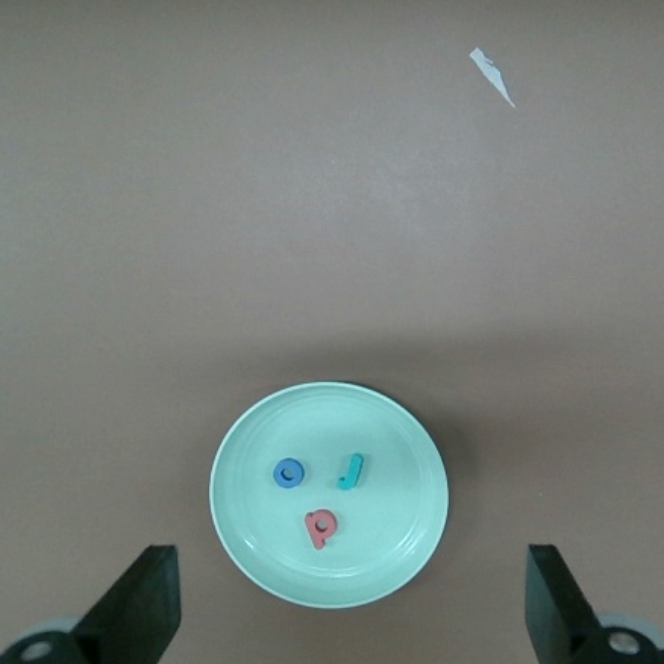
Prompt: the green plate how wide
Response: about 19.8 cm

Prompt: What's the distance to the green plate from the camera position?
Response: about 49.7 cm

